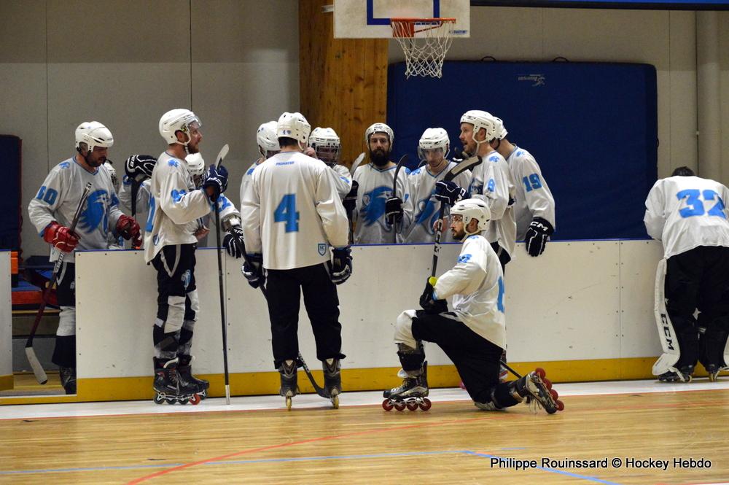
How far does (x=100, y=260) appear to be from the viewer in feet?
41.1

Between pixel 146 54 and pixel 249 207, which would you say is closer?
pixel 249 207

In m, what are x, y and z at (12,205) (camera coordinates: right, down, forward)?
(-3.22, -0.34, 19.20)

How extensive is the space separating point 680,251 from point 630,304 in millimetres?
559

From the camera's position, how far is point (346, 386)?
1315cm

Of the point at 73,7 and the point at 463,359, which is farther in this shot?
the point at 73,7

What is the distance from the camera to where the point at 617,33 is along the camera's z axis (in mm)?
21844

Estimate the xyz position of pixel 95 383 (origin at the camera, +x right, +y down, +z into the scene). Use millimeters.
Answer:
(-1603, 844, 12508)

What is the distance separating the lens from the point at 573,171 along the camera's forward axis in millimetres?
21281

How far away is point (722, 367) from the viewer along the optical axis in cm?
1380

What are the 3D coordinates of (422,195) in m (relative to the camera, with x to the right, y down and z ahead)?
(0.41, -0.33, 14.76)

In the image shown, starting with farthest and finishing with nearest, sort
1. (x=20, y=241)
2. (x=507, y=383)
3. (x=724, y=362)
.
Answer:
(x=20, y=241)
(x=724, y=362)
(x=507, y=383)

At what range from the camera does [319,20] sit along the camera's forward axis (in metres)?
18.3

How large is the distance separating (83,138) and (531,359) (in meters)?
3.21

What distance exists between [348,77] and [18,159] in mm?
3656

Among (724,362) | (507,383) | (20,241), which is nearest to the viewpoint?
(507,383)

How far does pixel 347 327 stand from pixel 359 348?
0.16 meters

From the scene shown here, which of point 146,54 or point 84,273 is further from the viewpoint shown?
point 146,54

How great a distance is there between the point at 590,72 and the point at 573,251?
7.79 m

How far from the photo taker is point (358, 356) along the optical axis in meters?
13.1

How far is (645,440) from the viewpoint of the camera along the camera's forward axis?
9.29m

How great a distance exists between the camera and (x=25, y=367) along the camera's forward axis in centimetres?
1603

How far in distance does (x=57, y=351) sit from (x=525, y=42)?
9.65 meters
